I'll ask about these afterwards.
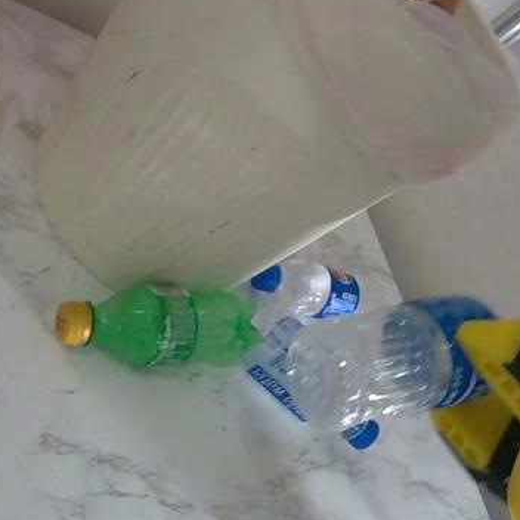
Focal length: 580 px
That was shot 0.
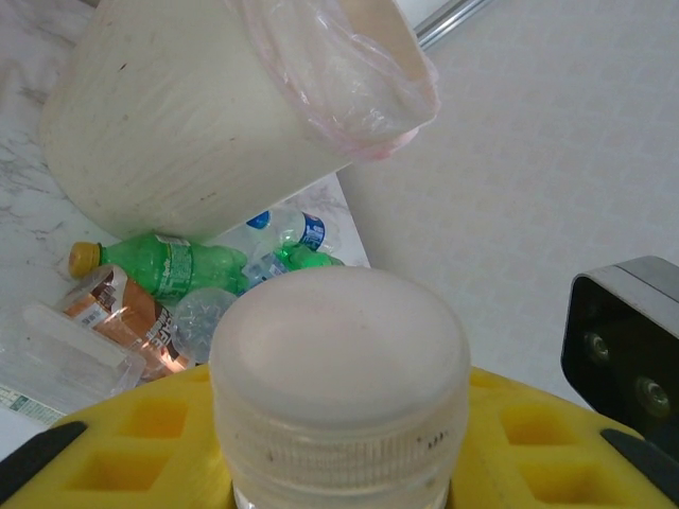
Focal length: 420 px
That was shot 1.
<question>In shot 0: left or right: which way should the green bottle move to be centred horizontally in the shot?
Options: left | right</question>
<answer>right</answer>
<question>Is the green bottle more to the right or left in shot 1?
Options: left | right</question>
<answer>left</answer>
